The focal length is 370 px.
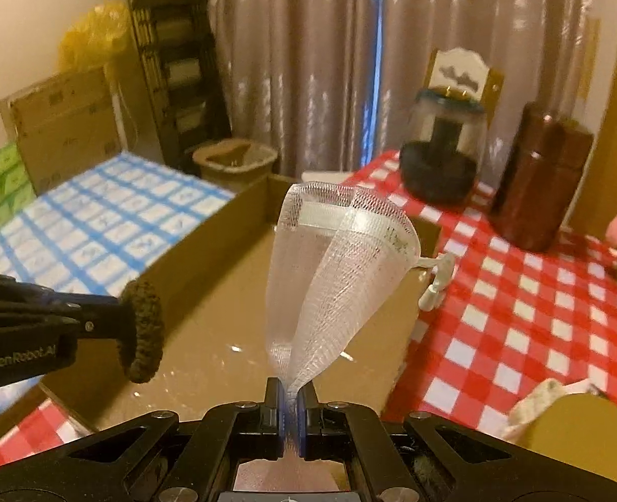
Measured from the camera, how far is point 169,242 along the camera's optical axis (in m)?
0.90

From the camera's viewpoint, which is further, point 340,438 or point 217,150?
point 217,150

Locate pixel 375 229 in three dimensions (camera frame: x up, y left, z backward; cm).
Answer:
(0.7, -2.1, -12.1)

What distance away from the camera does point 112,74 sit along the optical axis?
1.47 metres

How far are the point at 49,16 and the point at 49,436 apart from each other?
1.85 m

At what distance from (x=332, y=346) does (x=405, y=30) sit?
5.086 ft

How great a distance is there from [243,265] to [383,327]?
0.16 m

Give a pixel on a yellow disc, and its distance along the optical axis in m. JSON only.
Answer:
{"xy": [593, 438], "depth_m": 0.121}

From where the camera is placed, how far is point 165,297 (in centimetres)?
32.1

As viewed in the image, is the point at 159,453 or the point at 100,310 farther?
the point at 100,310

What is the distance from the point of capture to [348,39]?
1.41 metres

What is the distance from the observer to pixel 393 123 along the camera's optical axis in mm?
1552

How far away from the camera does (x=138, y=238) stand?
0.91m

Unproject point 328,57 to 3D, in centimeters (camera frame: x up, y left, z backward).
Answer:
(87.0, -9.7, -153.6)

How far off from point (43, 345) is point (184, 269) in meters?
0.24

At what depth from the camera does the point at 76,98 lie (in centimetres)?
112.5

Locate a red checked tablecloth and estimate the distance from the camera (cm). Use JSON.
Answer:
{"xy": [517, 312], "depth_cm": 37.7}

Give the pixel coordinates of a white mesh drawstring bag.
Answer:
(330, 271)

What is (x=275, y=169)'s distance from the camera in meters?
1.98

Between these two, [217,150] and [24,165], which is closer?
[24,165]
